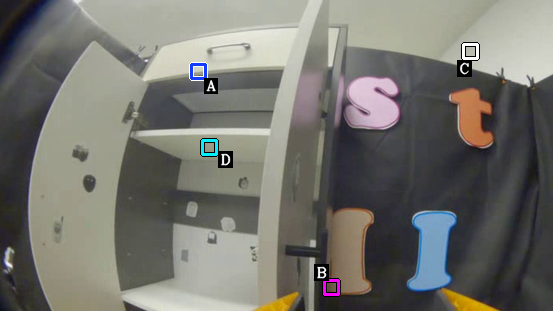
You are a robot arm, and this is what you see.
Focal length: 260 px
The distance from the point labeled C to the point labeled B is 78.2 inches.
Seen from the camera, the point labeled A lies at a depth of 23.7 inches.
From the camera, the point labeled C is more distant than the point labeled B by 27.2 inches.
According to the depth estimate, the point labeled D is 26.4 inches from the camera.
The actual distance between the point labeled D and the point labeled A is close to 9.0 inches.
